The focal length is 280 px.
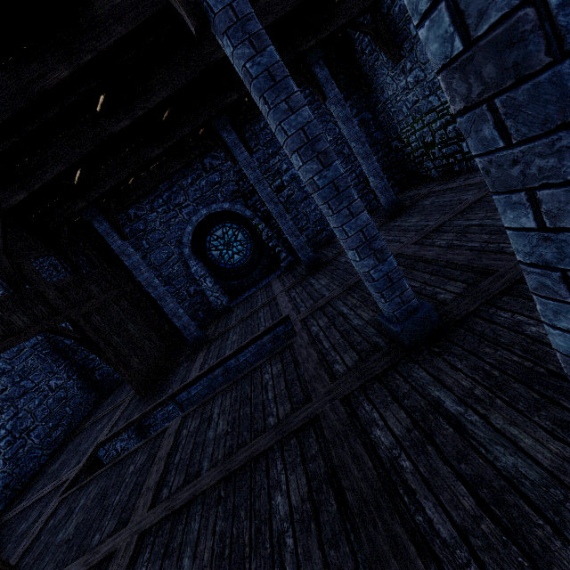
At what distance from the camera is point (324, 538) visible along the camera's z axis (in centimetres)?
228

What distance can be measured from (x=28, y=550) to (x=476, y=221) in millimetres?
9908

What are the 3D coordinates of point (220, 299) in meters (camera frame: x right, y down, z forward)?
(-2.70, 0.61, 11.90)

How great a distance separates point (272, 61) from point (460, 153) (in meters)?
8.56

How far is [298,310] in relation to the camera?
7102 mm

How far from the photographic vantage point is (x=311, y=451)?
3102mm

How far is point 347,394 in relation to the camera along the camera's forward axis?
349 cm

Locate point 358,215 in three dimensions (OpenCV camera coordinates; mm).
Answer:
(811, -772, 3146)

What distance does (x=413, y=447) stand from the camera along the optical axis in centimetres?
247

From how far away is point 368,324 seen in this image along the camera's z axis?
4613 millimetres

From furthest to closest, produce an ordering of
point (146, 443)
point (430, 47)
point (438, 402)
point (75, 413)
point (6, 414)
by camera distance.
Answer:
point (75, 413) → point (6, 414) → point (146, 443) → point (438, 402) → point (430, 47)

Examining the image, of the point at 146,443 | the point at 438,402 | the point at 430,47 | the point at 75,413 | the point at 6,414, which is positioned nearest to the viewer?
the point at 430,47

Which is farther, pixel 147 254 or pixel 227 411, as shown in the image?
pixel 147 254

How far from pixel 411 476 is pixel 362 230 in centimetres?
233

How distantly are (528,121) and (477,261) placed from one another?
13.5 ft

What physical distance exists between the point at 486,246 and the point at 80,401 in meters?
14.0

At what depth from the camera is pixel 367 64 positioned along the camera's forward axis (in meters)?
10.2

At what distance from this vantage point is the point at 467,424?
7.79 feet

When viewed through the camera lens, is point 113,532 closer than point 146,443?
Yes

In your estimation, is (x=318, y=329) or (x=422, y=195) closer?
(x=318, y=329)

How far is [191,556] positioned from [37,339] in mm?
11982

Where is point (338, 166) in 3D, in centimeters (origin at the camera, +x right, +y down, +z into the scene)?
(57, -125, 302)

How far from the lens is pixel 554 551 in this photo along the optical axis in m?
1.54
